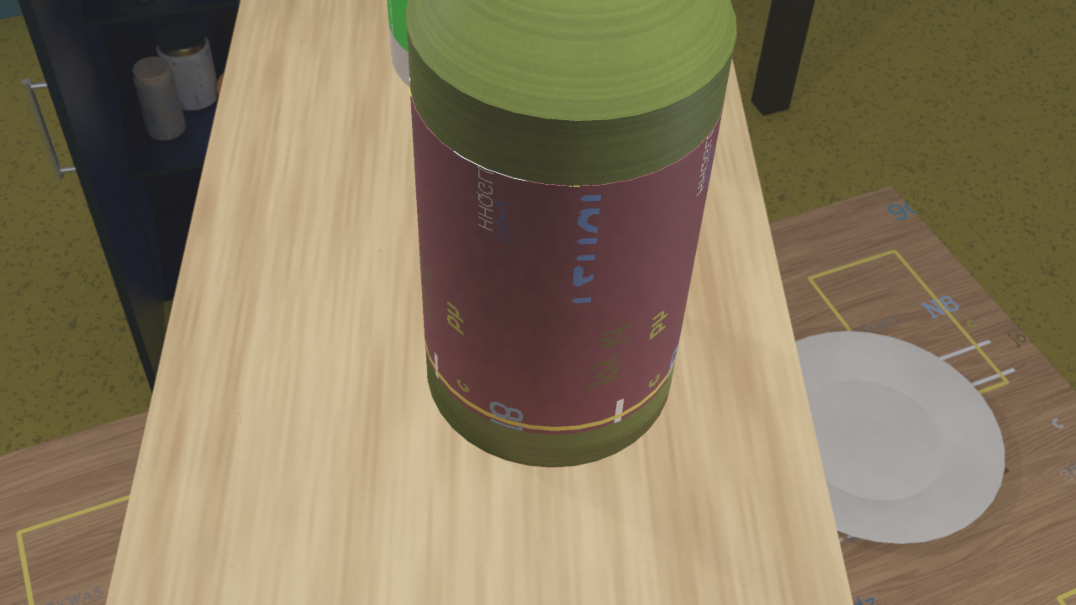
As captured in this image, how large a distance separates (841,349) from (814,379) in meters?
0.038

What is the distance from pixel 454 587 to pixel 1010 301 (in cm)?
221.2

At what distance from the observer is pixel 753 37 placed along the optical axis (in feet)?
9.289

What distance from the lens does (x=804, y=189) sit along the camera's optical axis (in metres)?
2.492

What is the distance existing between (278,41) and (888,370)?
0.684 metres

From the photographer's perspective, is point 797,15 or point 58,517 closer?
point 58,517

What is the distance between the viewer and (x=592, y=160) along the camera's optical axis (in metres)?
0.236

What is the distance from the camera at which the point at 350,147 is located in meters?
0.395

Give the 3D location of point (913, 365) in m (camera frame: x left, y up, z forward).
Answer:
(-0.304, -0.051, 0.983)

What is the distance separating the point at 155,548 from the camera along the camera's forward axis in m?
0.296

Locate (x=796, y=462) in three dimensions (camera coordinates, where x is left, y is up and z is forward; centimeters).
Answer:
(-6.8, -4.2, 31.9)

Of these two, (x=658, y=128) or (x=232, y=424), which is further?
(x=232, y=424)

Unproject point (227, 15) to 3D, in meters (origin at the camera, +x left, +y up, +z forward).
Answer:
(0.539, 0.498, 2.102)

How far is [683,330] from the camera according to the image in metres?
0.348

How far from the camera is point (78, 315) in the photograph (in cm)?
220.6

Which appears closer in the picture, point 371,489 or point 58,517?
point 371,489

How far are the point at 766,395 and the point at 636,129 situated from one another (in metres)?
0.125

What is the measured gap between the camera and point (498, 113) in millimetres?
231

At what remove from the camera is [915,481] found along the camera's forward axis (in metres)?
0.918

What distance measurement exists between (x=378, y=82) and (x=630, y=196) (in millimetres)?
195

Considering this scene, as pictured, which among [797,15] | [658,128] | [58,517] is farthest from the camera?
[797,15]

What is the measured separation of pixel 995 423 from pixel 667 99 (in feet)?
2.614

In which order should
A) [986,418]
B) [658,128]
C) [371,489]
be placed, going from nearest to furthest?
[658,128] → [371,489] → [986,418]
